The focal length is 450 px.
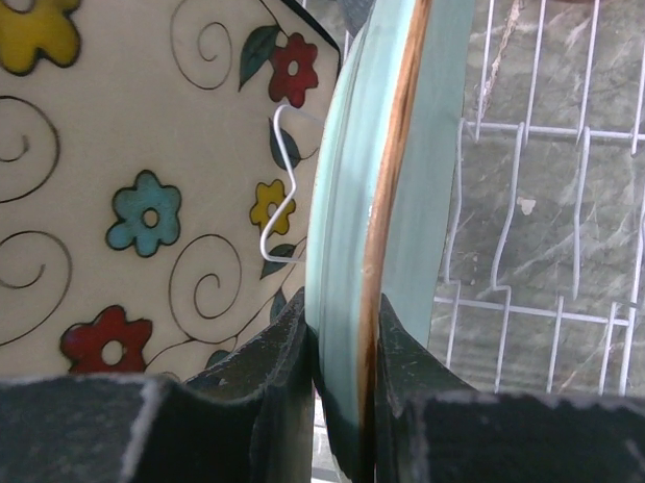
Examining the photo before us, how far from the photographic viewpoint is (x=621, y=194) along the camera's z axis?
269 millimetres

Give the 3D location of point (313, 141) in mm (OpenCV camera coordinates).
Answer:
(-5, -62, 279)

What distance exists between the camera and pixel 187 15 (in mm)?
196

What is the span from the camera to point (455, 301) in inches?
11.54

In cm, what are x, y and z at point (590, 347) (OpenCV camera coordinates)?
(17.3, 6.8, 27.2)

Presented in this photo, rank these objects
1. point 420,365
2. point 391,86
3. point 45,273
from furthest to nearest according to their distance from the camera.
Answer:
point 45,273 → point 391,86 → point 420,365

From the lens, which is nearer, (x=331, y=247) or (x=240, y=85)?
(x=331, y=247)

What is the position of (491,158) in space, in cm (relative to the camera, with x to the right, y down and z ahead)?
(11.2, -5.5, 29.0)

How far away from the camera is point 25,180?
6.13 inches

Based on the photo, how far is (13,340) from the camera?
0.520 ft

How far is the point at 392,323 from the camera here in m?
0.109

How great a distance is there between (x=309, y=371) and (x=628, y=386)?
269mm

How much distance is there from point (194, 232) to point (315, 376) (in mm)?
130

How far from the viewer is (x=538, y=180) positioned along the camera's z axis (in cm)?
28.2

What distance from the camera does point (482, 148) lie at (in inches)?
11.48

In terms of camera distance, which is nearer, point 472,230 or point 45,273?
point 45,273

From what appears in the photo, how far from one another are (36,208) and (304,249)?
154 mm

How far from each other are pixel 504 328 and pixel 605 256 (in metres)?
0.079

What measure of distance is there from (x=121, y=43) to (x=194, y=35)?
0.119 feet

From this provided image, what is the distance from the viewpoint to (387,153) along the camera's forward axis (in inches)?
4.05

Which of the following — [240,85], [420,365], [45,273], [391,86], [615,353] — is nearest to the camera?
[420,365]

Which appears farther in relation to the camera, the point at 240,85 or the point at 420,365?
the point at 240,85

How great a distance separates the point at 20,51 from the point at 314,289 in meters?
0.122
